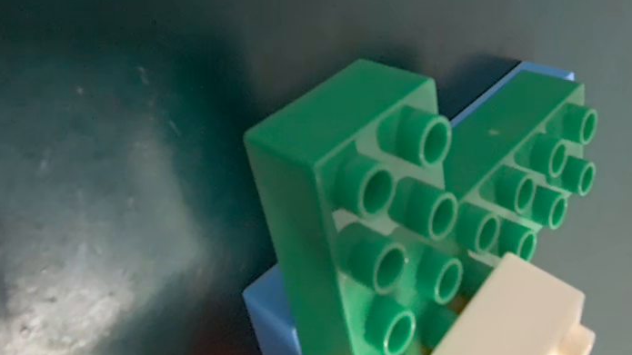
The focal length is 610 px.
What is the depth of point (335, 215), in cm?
10.2
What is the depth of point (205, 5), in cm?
11.7
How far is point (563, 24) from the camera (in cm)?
22.4
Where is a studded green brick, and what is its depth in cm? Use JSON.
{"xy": [351, 150], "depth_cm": 10.1}
